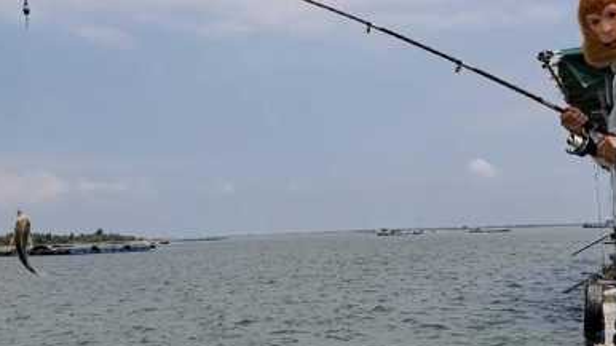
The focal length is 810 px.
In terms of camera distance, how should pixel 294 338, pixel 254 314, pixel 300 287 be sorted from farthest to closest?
1. pixel 300 287
2. pixel 254 314
3. pixel 294 338

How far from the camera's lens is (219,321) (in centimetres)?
2367

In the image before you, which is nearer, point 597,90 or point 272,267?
point 597,90

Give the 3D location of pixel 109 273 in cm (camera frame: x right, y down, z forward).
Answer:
(-1518, 771, 6389)

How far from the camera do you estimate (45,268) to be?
8083cm

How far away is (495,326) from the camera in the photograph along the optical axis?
1821 centimetres

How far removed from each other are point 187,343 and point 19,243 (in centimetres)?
608

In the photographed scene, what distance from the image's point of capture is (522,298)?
24.7m

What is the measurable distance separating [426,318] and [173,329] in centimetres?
684

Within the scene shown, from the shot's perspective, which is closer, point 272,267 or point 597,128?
point 597,128

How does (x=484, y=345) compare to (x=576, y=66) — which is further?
(x=484, y=345)

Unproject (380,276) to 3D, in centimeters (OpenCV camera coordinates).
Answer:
(390, 556, 4354)

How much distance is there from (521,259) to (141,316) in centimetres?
3995

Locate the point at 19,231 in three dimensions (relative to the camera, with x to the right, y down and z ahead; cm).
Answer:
(-476, 98, 1391)

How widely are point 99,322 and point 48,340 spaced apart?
364 centimetres

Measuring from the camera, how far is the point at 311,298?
2999cm

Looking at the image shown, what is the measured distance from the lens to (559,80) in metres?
14.0

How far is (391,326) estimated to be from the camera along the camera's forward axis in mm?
20080

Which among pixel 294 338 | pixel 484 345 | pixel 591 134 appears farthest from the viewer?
pixel 294 338

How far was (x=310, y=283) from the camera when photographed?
4066 centimetres

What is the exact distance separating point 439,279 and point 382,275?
275 inches

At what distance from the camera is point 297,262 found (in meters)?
74.0

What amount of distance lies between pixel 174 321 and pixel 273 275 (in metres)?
27.4
